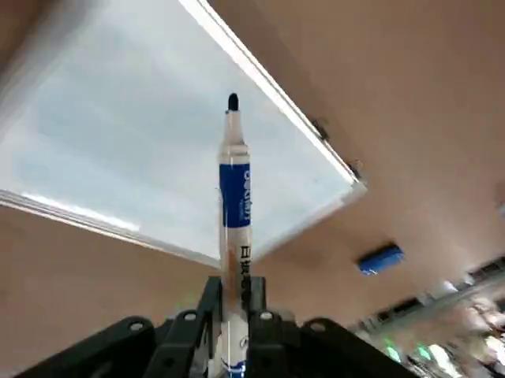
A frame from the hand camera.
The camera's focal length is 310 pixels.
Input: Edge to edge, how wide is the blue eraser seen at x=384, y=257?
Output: 0.050 meters
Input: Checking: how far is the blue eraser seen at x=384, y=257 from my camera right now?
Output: 0.736 meters
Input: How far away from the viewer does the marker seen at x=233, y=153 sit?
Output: 0.125 meters
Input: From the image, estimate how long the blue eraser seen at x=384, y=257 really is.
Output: 0.107 meters
